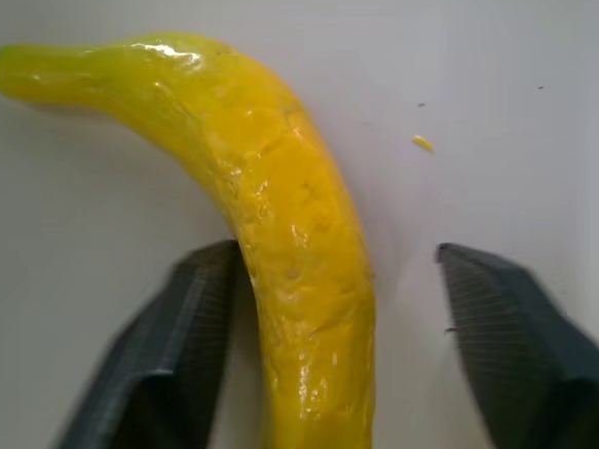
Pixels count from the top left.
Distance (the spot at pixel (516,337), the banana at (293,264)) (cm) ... 4.0
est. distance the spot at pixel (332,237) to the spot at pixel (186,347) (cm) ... 3.2
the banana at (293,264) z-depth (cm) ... 7.3
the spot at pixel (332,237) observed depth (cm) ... 7.5
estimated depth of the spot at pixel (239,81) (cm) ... 8.3
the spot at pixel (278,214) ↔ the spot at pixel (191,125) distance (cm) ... 2.6
